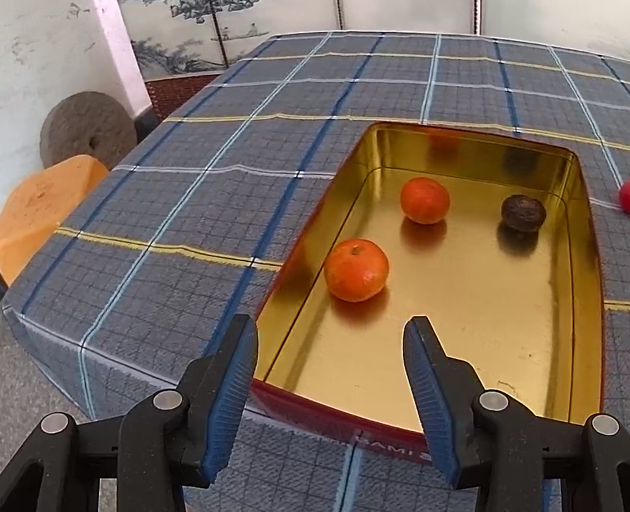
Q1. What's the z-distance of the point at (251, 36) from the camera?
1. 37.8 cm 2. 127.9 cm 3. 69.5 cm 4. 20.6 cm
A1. 2

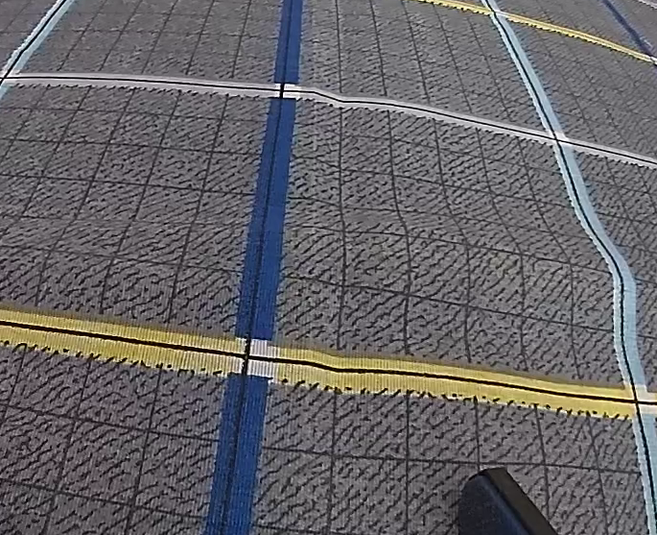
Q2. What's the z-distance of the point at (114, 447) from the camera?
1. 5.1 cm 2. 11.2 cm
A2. 2

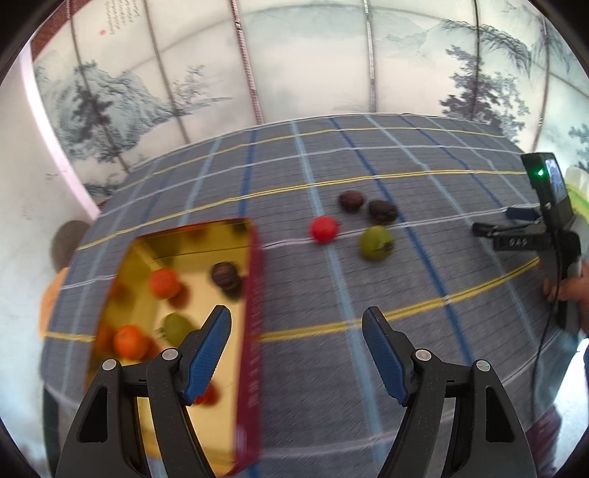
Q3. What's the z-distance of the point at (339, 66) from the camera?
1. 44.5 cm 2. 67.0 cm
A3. 2

